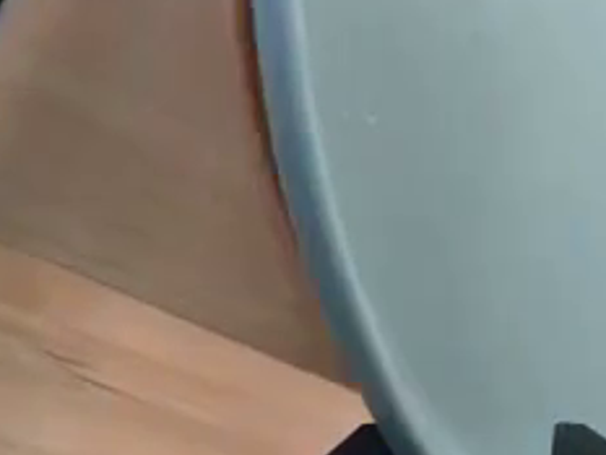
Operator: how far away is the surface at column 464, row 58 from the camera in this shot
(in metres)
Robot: 0.128 m
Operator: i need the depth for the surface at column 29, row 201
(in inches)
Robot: 5.2 in
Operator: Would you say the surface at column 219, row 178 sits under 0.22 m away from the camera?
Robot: yes
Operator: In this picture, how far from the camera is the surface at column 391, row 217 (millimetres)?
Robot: 118 mm
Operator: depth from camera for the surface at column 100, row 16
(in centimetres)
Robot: 13.5 cm
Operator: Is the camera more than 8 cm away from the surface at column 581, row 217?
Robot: yes
